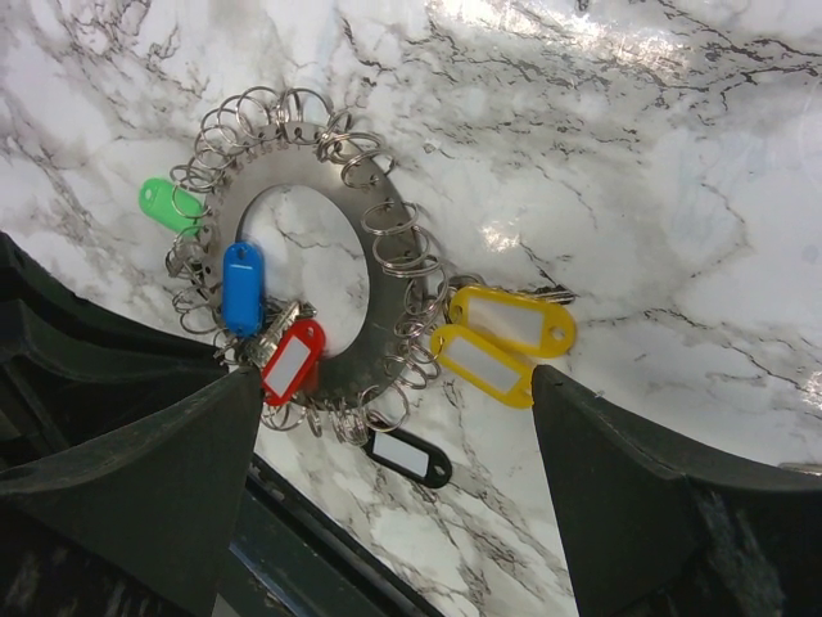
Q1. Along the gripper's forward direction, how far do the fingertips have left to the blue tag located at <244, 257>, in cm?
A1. around 10.7cm

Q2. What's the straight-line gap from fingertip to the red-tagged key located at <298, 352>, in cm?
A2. around 11.6cm

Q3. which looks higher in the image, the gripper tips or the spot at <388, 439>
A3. the gripper tips

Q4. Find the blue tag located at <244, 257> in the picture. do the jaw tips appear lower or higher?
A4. lower

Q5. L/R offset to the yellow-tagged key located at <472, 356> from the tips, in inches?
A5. right: 1.1in

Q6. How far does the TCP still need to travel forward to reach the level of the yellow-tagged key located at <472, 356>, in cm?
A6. around 3.1cm

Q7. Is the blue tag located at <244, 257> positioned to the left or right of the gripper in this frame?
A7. left

